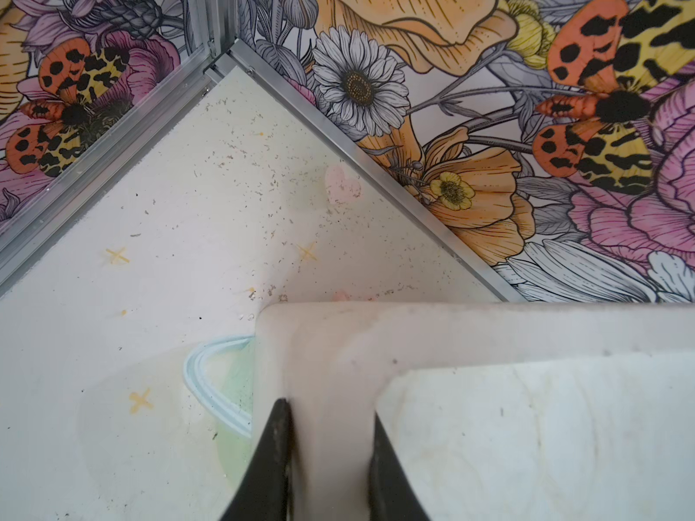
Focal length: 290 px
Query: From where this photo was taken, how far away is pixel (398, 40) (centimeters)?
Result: 26.5 centimeters.
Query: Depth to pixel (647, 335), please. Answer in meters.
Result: 0.109 meters.
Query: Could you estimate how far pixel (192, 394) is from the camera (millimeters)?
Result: 281 millimeters.
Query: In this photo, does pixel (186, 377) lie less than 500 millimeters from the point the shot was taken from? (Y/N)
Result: Y.
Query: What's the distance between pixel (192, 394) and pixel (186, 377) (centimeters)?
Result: 1.6 centimeters.
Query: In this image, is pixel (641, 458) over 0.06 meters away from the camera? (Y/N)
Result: Y.
